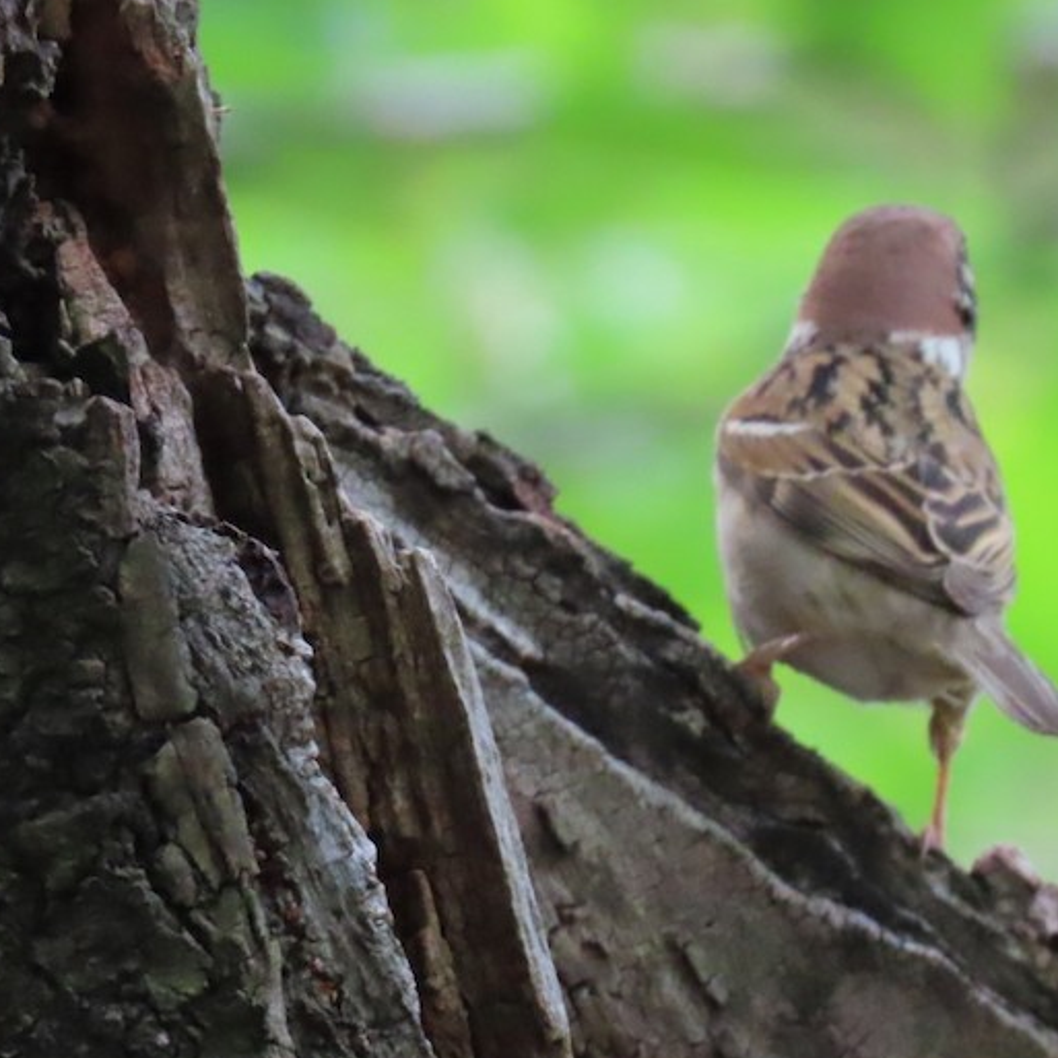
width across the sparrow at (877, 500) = 0.045 meters.
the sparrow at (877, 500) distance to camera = 0.595 meters.
